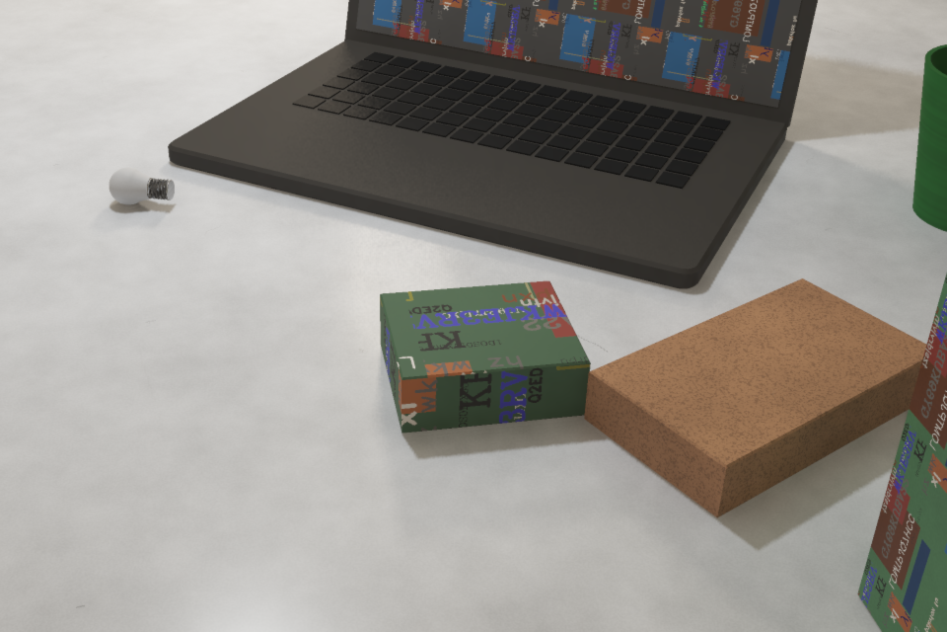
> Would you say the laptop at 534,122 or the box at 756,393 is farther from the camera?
the laptop
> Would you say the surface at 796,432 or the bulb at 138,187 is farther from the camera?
the bulb at 138,187
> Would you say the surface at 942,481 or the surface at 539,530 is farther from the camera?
the surface at 539,530
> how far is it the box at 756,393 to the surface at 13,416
approximately 31.4 cm
